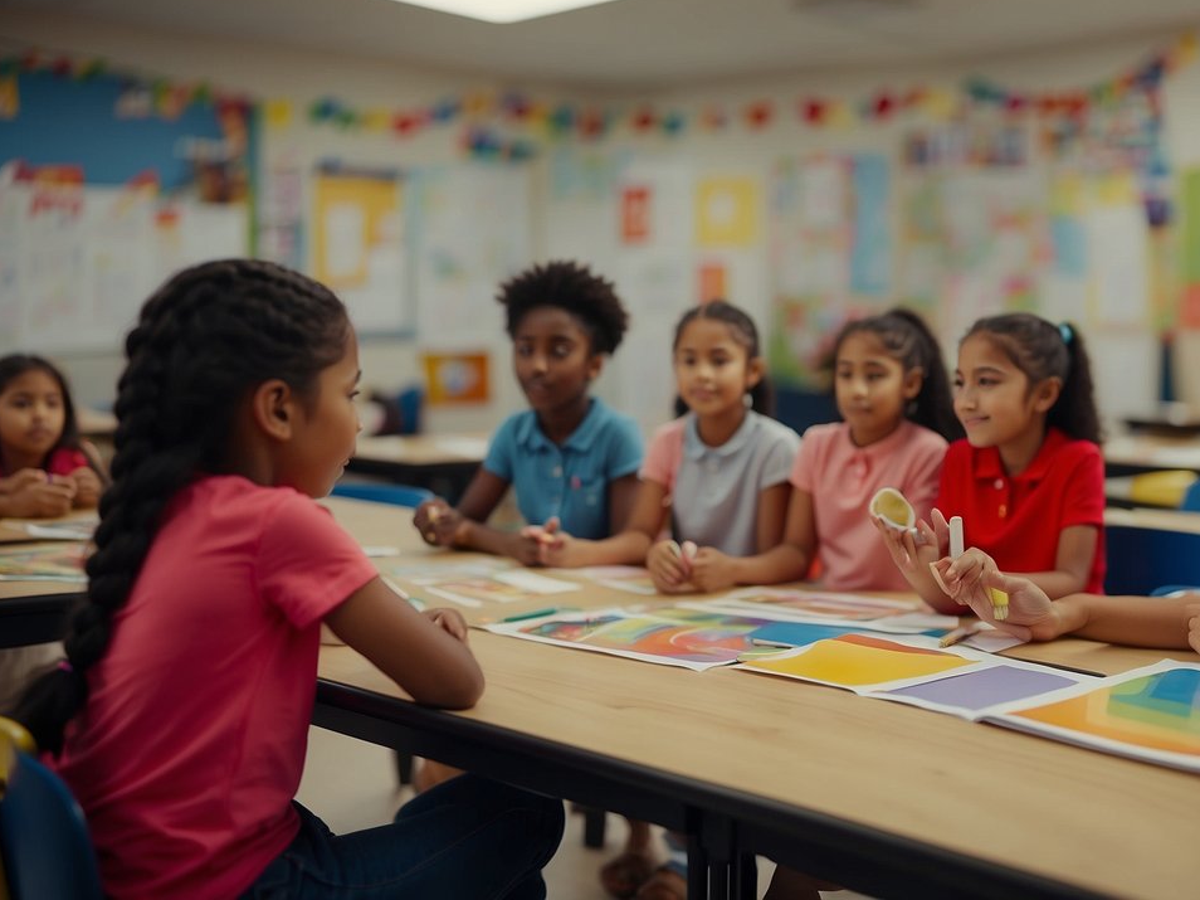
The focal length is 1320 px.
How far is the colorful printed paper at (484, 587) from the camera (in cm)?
221.5
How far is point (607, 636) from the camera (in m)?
1.80
